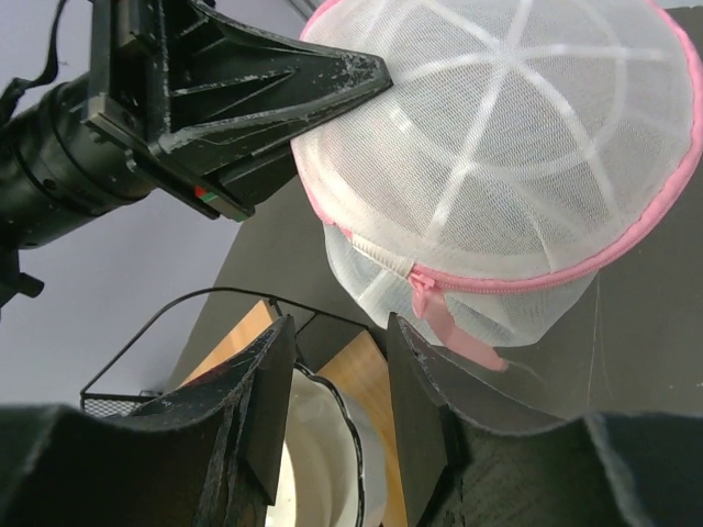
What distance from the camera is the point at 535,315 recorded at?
0.19 metres

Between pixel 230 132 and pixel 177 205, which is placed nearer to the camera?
pixel 230 132

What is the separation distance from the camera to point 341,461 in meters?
0.24

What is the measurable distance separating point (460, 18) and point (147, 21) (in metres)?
0.12

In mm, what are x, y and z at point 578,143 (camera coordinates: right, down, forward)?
(81, -44, 152)

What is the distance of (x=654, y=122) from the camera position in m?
0.16

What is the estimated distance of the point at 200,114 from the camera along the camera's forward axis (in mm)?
160

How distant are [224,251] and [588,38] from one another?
2.141 ft

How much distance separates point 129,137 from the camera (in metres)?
0.15

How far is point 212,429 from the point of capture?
0.194ft

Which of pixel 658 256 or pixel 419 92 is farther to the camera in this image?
pixel 658 256

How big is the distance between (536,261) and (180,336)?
73.7 cm

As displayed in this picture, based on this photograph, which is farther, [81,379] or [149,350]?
[149,350]

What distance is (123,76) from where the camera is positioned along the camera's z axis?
16.3cm

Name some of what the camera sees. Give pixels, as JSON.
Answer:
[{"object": "mesh bag", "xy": [516, 165]}]

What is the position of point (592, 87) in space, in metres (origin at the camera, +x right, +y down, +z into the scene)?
(0.089, -0.067, 0.157)

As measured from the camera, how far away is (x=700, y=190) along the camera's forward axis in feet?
1.16

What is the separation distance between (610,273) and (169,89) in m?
0.38
